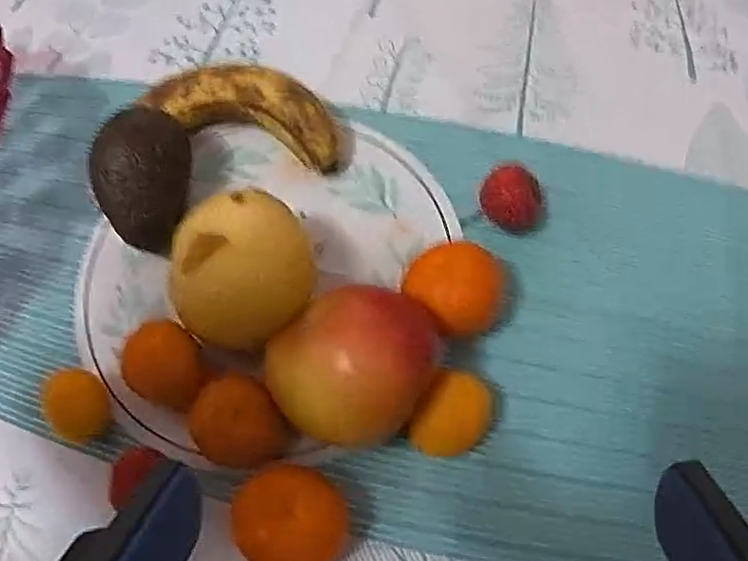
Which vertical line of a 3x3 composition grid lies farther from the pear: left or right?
right
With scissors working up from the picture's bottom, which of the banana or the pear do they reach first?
the pear
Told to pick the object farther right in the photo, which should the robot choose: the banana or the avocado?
the banana
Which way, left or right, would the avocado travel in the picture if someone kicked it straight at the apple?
right
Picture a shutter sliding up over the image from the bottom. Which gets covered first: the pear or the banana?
the pear
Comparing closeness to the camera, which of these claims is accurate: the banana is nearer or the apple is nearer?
the apple is nearer
